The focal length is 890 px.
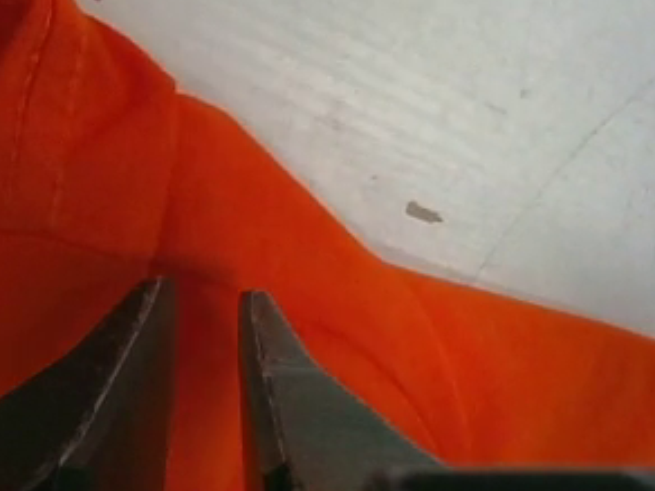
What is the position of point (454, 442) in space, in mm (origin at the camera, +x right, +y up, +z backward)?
(29, -46, -212)

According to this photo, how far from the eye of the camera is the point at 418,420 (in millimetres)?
202

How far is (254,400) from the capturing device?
101mm

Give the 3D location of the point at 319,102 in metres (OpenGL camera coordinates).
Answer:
(-0.002, 0.031, -0.190)

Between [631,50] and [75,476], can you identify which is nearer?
[75,476]

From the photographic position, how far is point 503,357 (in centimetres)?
23.4

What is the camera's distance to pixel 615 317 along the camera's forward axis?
0.273 metres

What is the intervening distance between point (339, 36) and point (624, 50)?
92 millimetres

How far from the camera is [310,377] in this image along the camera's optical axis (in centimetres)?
10.2

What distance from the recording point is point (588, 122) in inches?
9.47

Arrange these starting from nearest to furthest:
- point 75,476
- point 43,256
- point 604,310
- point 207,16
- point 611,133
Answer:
point 75,476
point 43,256
point 207,16
point 611,133
point 604,310

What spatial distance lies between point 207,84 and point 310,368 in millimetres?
85

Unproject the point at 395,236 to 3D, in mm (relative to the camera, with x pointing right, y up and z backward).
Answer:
(16, 2, -214)

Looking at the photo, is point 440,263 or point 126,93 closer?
point 126,93

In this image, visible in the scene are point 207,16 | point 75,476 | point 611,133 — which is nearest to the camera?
point 75,476

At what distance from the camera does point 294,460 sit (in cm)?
7.8

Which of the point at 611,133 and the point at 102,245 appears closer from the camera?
the point at 102,245

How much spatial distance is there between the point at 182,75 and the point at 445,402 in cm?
9.7

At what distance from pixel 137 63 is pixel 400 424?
3.81 inches

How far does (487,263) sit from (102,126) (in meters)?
0.118

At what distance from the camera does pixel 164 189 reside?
160 mm

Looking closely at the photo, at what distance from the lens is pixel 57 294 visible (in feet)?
0.498

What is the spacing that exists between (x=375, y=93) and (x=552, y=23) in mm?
55
